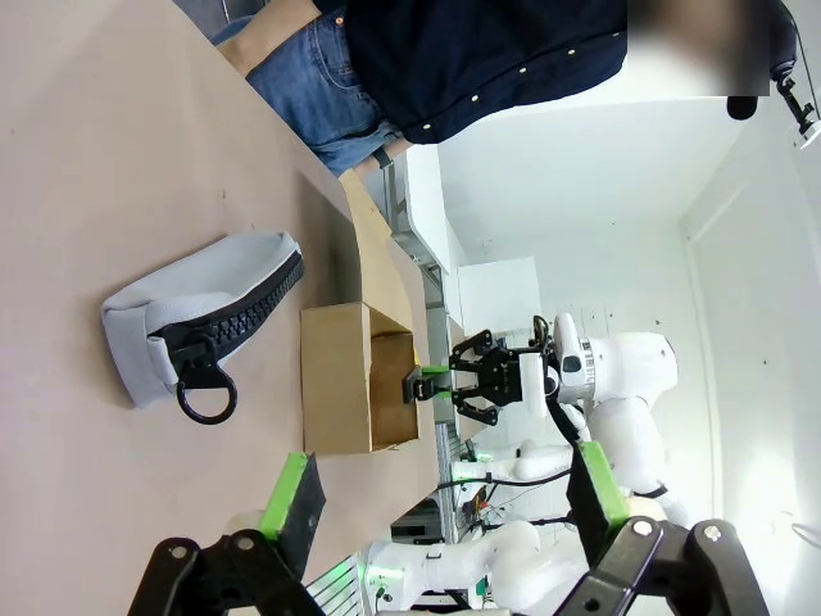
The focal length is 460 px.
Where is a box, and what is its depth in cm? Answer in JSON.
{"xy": [357, 352], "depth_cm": 54.6}
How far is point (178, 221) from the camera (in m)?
0.369
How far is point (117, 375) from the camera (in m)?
0.284
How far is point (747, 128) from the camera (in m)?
1.949
